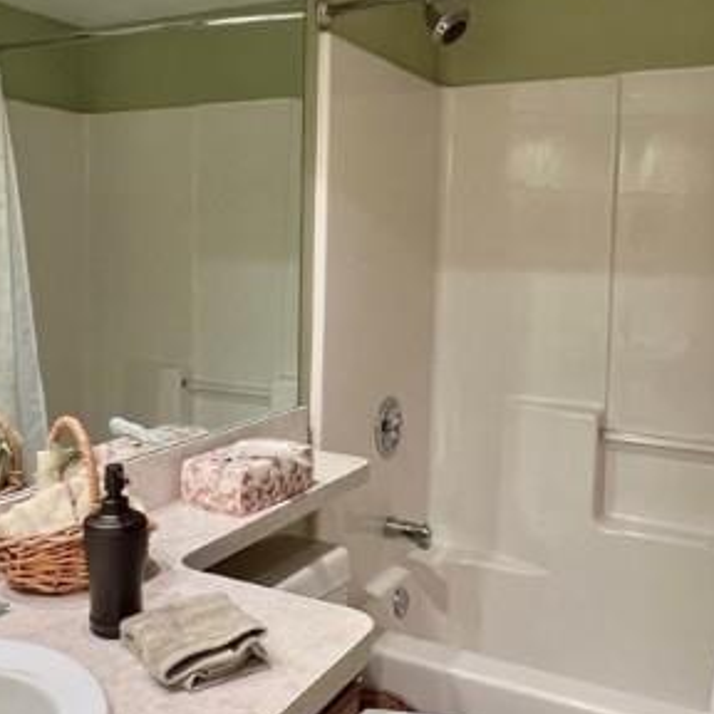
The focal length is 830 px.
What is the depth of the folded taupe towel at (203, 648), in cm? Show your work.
Endpoints: (135, 658), (257, 620)
True size ~ 15.4 cm
Size in the image = sqrt((257 - 135)**2 + (658 - 620)**2) = 128 px
Distance = focal length * true size / size in the image = 830 * 15.4 / 128 = 99.9 cm
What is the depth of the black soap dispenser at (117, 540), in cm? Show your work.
Endpoints: (117, 462), (117, 639)
True size ~ 23.0 cm
Size in the image = 639 - 462 = 177 px
Distance = focal length * true size / size in the image = 830 * 23.0 / 177 = 107.9 cm
